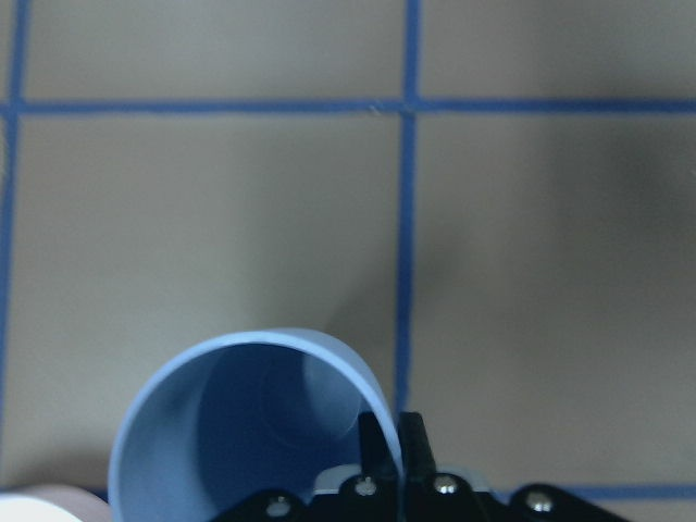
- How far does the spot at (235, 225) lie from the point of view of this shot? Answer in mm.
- About 304 mm from the camera.
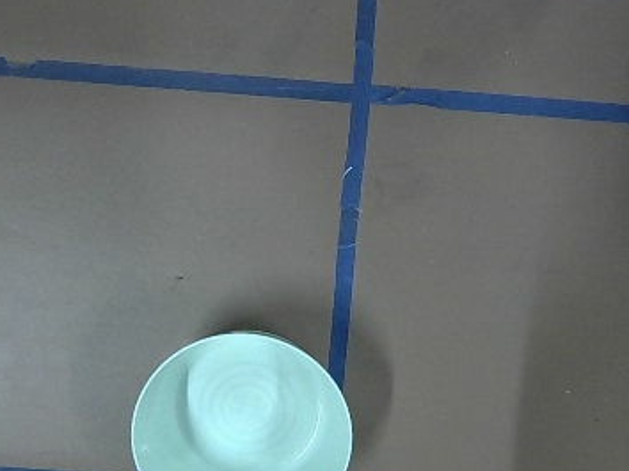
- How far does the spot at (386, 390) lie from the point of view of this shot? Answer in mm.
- About 481 mm from the camera.
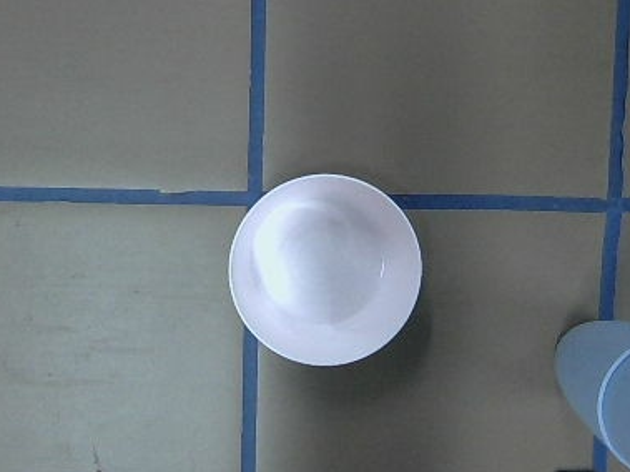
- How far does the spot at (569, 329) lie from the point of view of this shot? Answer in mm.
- About 534 mm from the camera.
